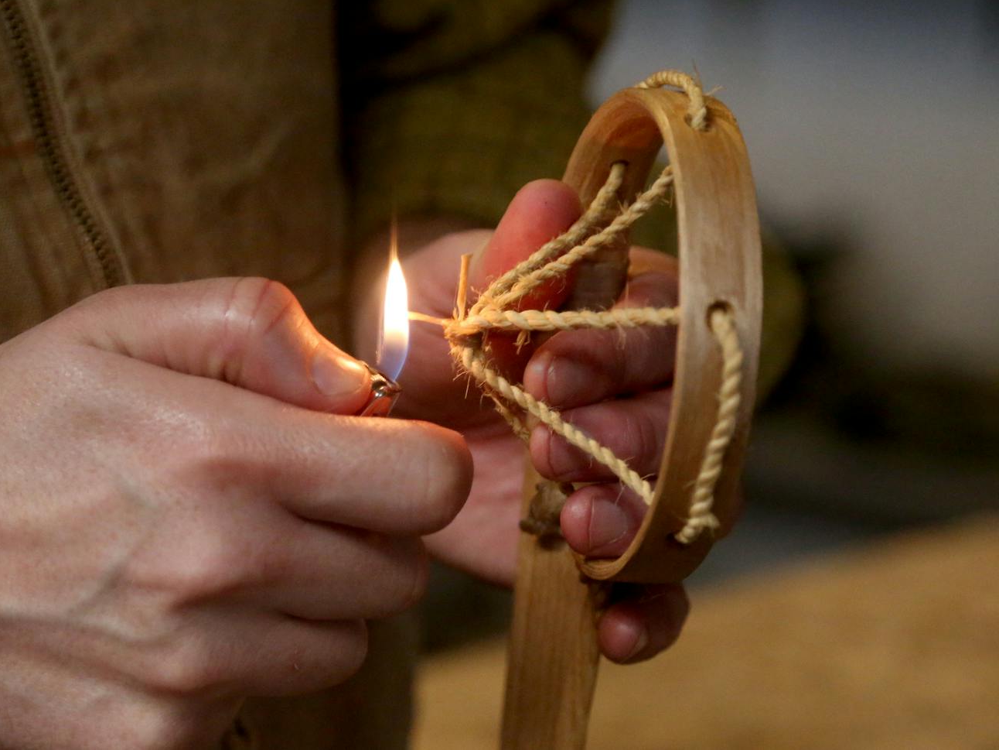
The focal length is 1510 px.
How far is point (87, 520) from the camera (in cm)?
34.2
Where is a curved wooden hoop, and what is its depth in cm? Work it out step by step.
Location: (702, 291)
Endpoints: (679, 92), (689, 572)
Apparent size = sqrt((689 - 679)**2 + (572 - 92)**2) = 480 px
Physical size ~ 10.8 cm
Distance = focal length * physical size / apparent size = 1510 * 10.8 / 480 = 34.0 cm
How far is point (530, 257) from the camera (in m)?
0.380
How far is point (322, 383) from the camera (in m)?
0.355
